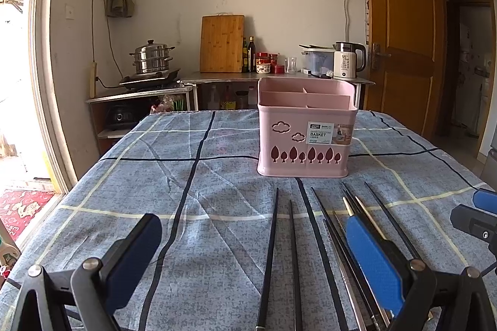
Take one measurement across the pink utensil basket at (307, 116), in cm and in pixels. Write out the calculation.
Physical span ≈ 13.8 cm
Edge pixels: (259, 126), (352, 128)
Apparent span = sqrt((352 - 259)^2 + (128 - 126)^2) = 93 px
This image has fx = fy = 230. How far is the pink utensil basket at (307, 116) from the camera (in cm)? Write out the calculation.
Distance = focal length * physical span / apparent span = 230 * 13.8 / 93 = 34.1 cm
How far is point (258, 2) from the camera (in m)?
1.459
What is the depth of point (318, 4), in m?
1.467
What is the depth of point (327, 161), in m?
0.345
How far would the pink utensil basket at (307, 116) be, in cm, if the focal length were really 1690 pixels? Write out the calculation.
Distance = focal length * physical span / apparent span = 1690 * 13.8 / 93 = 250.8 cm
